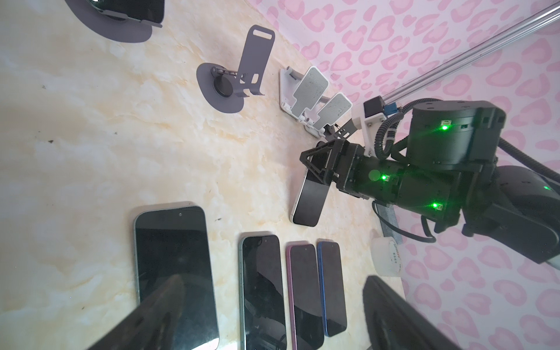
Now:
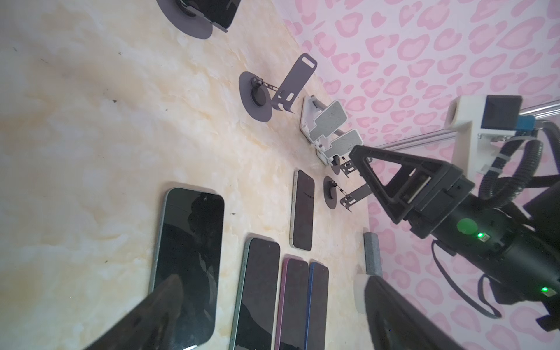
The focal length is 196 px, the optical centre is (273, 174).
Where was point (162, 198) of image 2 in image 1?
[131, 228]
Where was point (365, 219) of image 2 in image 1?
hidden
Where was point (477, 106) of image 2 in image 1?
moved
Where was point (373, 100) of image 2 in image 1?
[359, 52]
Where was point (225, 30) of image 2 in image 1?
[159, 25]
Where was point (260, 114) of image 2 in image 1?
[230, 105]
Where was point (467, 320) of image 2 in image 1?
[496, 259]
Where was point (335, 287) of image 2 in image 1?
[350, 258]
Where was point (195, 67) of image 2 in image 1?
[139, 76]
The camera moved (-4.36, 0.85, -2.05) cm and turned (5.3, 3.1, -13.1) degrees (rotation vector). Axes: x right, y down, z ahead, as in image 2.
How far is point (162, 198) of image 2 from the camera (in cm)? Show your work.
In image 1: (131, 228)
Lens distortion: small
Without the rotation = (131, 228) rotated by (-5.3, -3.1, 13.1) degrees = (99, 213)
Disparity in x = 99 - 162 = -63 px
Pixels from centre = 99 - 273 = -174 px
Depth = (focal length * move right - pixels from centre * move ahead) / disparity = (196 * (-4.36) - (-174) * (-2.05)) / (-63) = (-854.56 - 356.7) / (-63) = -1211.26 / (-63) = 19.2 cm
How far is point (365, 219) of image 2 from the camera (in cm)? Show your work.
In image 1: hidden, so can't triangulate
Depth by eye ≈ 74.5 cm
